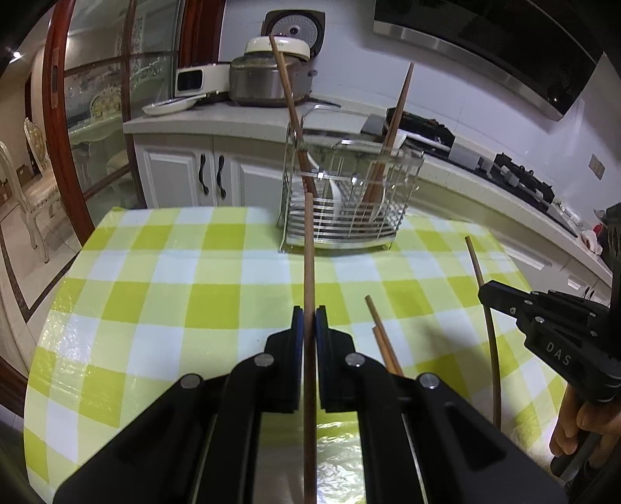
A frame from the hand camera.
Need the closer of the point at 254,342 and the point at 250,190 to the camera. -> the point at 254,342
Does the point at 506,244 lie beyond 100 cm of the camera? (yes/no) -> no
The point at 410,160 from the point at 250,190, distance, in centimetres? -> around 47.9 cm
Distance from camera: which is greater, the point at 202,394 or the point at 410,160? -> the point at 410,160
What's the length of the vector from the point at 215,95 to the point at 254,342, in centimetres? -> around 87.0 cm
How far is the point at 350,425 from me, looking through this camera, in centimetres? -> around 16.1 cm
What's the distance from my viewpoint to the point at 215,95, in centimetres? -> around 68.3 cm
